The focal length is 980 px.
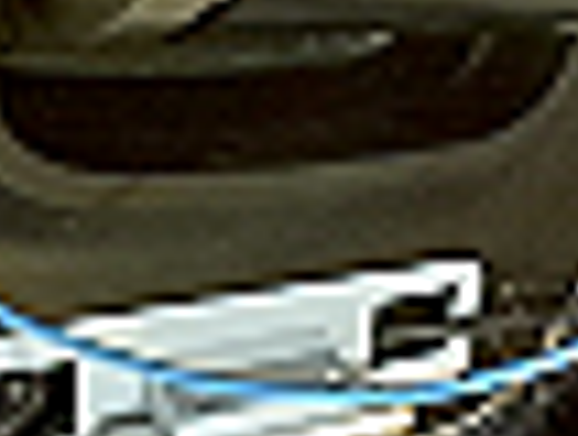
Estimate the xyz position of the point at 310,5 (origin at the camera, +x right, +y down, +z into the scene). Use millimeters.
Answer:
(4, -45, 213)

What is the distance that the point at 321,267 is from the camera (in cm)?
34.3

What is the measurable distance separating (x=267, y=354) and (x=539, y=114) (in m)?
0.119

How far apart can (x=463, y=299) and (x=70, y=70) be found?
0.180 meters

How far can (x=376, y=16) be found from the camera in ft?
0.761

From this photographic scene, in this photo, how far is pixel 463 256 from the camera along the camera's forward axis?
385 millimetres

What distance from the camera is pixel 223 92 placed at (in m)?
0.319

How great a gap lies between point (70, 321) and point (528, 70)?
0.574 feet

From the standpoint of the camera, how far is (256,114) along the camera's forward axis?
310 millimetres

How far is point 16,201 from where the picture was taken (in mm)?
258

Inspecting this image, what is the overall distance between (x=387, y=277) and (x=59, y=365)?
0.130 metres

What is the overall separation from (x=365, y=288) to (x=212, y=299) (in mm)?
64

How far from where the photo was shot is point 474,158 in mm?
329

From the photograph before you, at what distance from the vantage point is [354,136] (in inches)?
12.36

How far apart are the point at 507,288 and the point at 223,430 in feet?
0.514

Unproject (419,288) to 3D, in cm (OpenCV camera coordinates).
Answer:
(4.7, 2.7, 37.3)

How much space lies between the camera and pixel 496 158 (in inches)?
13.15

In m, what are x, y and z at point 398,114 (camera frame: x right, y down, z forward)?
(0.035, -0.034, 0.335)
